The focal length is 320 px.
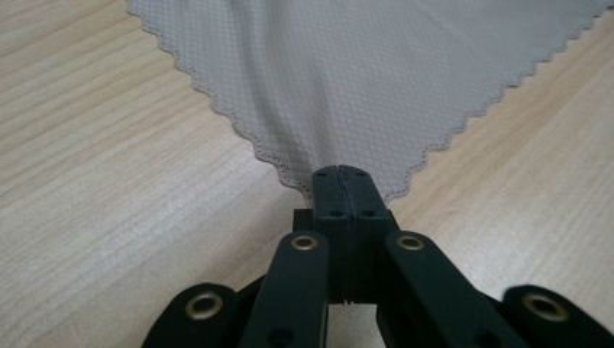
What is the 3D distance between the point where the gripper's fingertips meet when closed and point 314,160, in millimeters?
17

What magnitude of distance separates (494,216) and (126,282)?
0.131m

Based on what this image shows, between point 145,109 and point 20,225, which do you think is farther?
point 145,109

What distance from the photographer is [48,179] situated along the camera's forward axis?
109 mm

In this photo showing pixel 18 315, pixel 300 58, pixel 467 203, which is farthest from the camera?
pixel 300 58

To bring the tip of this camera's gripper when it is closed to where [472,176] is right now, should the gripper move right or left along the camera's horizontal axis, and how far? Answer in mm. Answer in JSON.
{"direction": "right", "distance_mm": 57}

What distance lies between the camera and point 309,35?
0.487 ft

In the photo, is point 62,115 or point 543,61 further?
point 543,61

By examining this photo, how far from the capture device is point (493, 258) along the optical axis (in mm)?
112

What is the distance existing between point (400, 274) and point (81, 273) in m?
0.097

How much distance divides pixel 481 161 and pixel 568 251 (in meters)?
0.044

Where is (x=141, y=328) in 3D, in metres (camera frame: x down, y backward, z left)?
(0.046, -0.094, 0.050)

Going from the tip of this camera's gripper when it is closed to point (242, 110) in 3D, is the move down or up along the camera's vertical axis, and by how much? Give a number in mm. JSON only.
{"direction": "up", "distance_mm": 33}

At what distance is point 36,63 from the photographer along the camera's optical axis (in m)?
0.129

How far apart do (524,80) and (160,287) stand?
0.178 m

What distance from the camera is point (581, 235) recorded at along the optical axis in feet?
0.390

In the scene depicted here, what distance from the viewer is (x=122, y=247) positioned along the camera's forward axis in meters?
0.102

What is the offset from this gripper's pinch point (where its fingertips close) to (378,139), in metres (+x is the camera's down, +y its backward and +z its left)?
(-0.021, -0.015, -0.020)

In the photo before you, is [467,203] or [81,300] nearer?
[81,300]

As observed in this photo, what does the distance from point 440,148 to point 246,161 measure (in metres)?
0.079

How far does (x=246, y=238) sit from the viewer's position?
0.107 m

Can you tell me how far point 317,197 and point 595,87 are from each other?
0.160m

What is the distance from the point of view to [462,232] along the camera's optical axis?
115 mm

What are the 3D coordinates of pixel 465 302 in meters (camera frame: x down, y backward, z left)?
(0.022, -0.053, -0.027)

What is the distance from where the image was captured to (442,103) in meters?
0.139

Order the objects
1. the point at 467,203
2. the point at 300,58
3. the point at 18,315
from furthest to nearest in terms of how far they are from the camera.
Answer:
1. the point at 300,58
2. the point at 467,203
3. the point at 18,315

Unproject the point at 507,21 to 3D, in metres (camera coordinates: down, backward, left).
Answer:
(-0.082, -0.166, -0.107)
